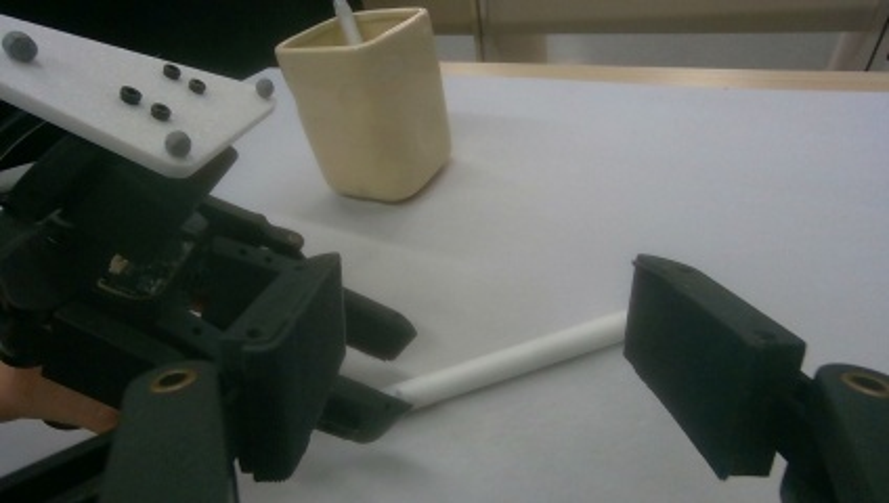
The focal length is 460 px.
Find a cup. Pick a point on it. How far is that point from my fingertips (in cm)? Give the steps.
Where the fingertips would meet: pixel (479, 286), depth: about 11.2 cm
Cup: pixel (365, 86), depth: about 26.7 cm
Ahead = object depth - fingertip depth = 26.7 - 11.2 = 15.5 cm
Right of the fingertips: about -5.4 cm
Down from the fingertips: about -10.6 cm
Distance = sqrt(ahead^2 + right^2 + down^2) = sqrt(15.5^2 + (-5.4)^2 + (-10.6)^2) = 19.5 cm
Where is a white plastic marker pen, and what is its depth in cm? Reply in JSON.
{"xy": [351, 19], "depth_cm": 31.4}
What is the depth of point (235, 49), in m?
0.87
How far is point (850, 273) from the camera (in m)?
0.21
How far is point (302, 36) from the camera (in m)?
0.30
